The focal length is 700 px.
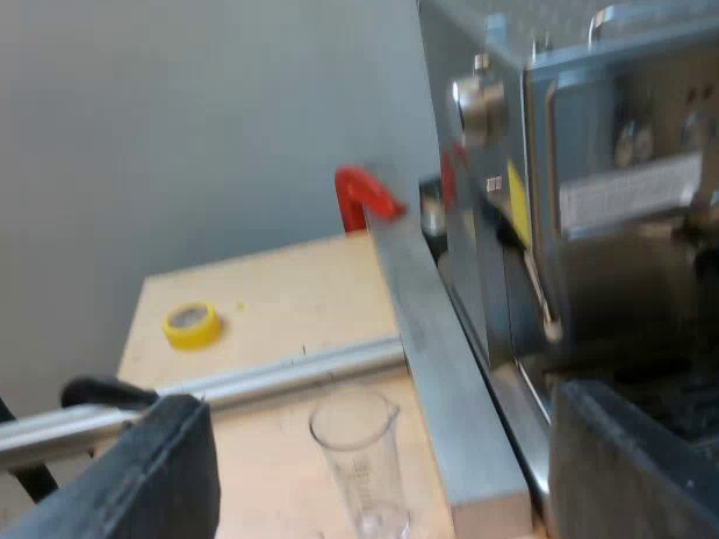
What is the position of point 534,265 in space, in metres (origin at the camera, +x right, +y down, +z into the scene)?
(0.119, -0.003, 0.479)

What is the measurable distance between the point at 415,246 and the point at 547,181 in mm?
374

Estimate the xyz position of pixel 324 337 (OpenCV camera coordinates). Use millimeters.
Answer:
(-34, 66, 682)

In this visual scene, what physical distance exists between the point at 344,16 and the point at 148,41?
0.722 ft

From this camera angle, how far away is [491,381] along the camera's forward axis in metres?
0.520

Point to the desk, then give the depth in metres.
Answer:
(273, 301), 0.752 metres

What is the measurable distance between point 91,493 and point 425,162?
85.4 cm

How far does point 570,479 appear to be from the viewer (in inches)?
4.30

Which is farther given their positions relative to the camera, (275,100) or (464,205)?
(275,100)

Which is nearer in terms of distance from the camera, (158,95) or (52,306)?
(158,95)

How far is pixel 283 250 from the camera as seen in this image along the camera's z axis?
84.0 cm

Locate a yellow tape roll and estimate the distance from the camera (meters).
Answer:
(193, 324), 0.707 meters

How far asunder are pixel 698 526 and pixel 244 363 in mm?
620

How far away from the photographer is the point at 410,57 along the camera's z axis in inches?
33.39

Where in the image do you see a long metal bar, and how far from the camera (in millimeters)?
(447,371), 537 millimeters

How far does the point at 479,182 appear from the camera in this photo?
0.435 m

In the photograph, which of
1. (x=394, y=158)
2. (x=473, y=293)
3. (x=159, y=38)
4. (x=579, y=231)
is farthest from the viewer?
(x=394, y=158)

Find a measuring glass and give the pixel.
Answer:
(360, 464)

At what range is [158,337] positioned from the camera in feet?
2.418

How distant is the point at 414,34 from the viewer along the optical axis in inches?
32.89

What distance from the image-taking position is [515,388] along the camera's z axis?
507 millimetres
